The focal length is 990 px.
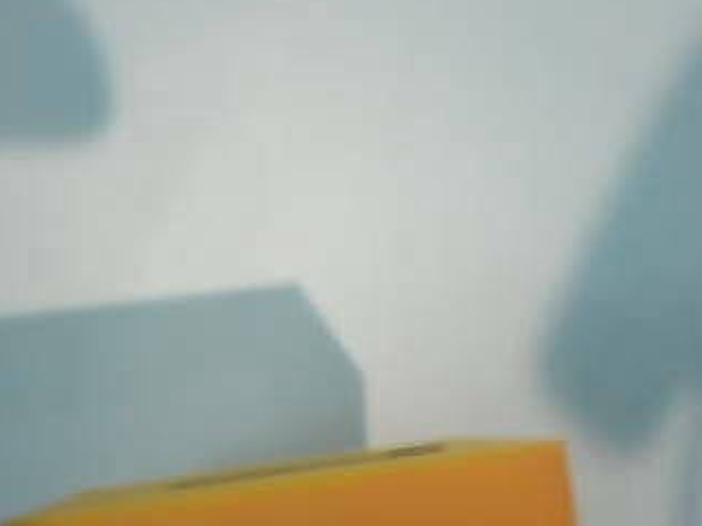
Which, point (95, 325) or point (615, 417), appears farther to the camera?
point (615, 417)

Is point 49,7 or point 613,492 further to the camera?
point 613,492

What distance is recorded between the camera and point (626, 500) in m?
0.187

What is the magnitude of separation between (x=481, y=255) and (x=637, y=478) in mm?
55

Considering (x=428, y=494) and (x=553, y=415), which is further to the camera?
(x=553, y=415)

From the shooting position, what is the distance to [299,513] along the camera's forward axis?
88 millimetres

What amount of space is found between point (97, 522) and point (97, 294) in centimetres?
7.8

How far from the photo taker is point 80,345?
0.161 metres

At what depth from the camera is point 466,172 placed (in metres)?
0.174

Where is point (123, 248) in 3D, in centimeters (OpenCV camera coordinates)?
(-3.6, -0.2, 16.1)

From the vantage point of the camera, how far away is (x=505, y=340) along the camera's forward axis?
0.585 ft

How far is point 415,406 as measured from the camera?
175 mm

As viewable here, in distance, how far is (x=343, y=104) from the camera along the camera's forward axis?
6.61 inches

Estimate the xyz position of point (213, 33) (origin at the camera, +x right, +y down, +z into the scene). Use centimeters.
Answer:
(-2.1, -3.6, 16.2)

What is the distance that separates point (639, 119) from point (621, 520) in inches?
3.02

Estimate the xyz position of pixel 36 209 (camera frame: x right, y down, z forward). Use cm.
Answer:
(-4.8, -0.8, 15.8)

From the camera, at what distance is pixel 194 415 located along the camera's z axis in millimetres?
166

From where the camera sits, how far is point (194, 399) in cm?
16.6

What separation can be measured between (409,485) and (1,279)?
91 millimetres

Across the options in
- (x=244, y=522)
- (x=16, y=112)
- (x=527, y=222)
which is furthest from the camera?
(x=527, y=222)

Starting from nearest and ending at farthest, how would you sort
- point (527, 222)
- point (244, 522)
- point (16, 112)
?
point (244, 522) < point (16, 112) < point (527, 222)

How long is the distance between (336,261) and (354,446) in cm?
3.3

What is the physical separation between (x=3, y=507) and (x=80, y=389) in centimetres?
2.2
